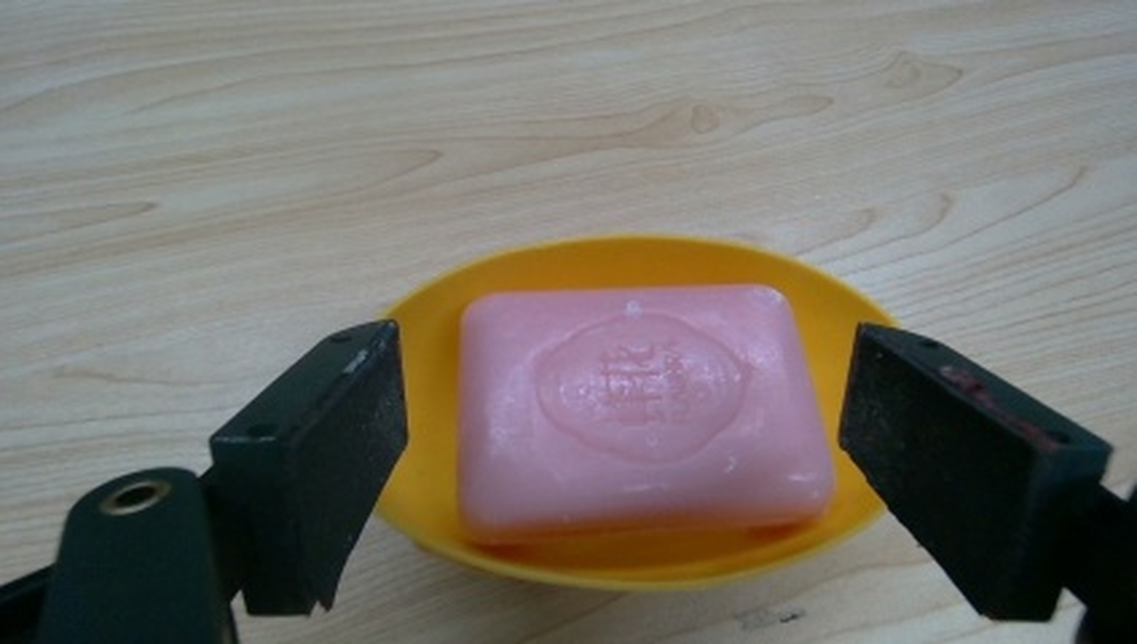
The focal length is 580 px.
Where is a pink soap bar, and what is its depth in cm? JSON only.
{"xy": [642, 419], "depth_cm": 11.8}
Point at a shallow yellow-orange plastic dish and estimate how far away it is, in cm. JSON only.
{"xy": [658, 559], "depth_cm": 11.6}
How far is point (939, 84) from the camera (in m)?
0.253
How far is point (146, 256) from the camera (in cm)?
19.0
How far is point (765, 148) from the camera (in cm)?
22.9
